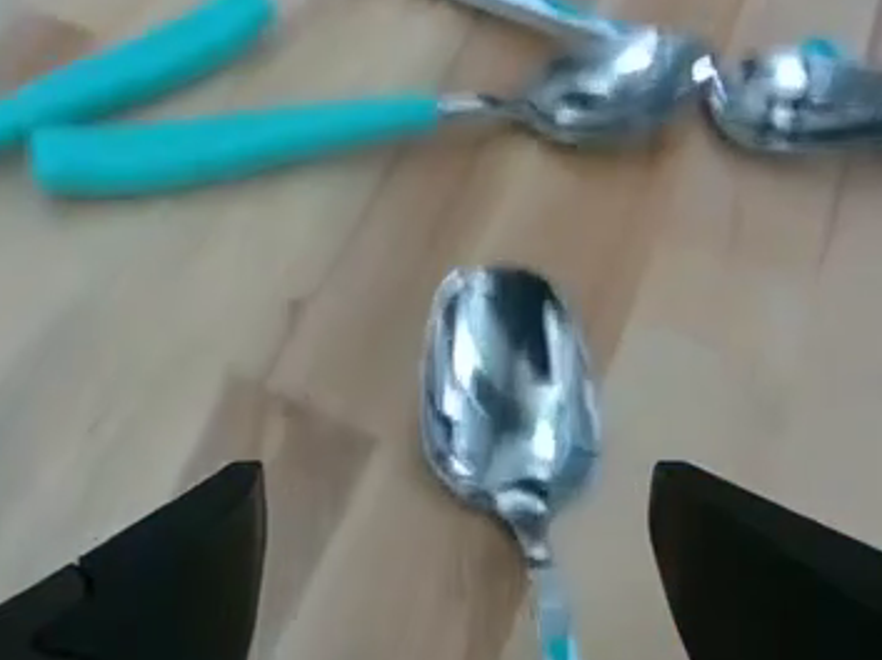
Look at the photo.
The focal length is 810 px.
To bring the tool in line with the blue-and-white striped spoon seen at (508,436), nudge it right.
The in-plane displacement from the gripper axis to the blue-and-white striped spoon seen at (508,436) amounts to 1.7 cm right and 2.2 cm down.
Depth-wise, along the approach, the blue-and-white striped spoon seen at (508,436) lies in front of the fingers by 6.6 cm.
